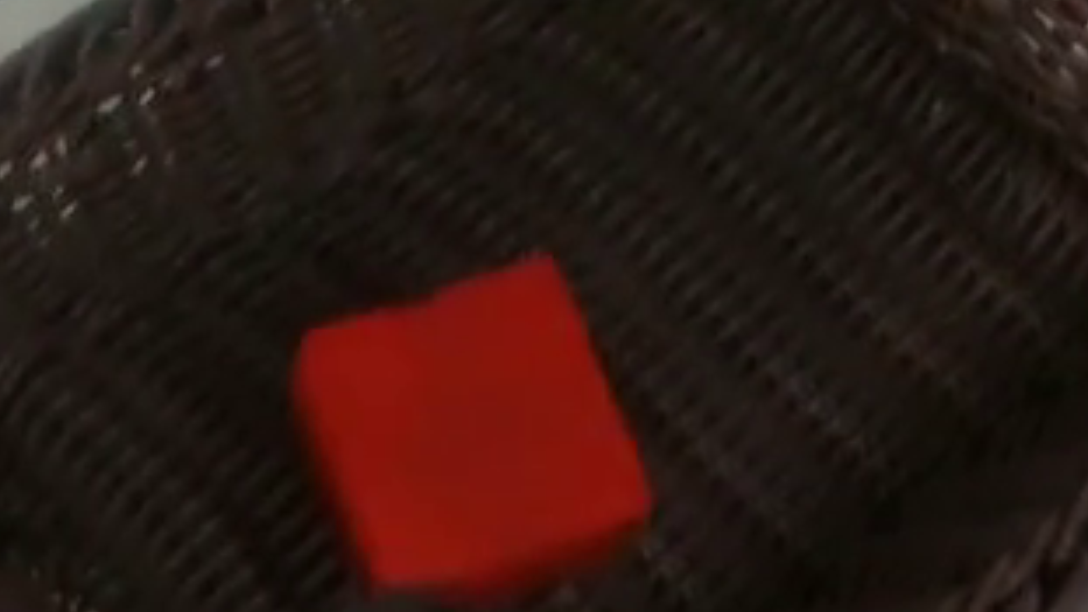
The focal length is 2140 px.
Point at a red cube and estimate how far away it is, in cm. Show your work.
Location: (470, 435)
Endpoints: (421, 302), (525, 588)
Size in pixels = √((525 - 421)² + (588 - 302)²) = 304 px
Real size ≈ 5.2 cm
Depth = focal length · real size / size in pixels = 2140 · 5.2 / 304 = 36.6 cm
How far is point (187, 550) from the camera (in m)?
0.408
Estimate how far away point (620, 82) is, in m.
0.457
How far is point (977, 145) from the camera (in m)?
0.455
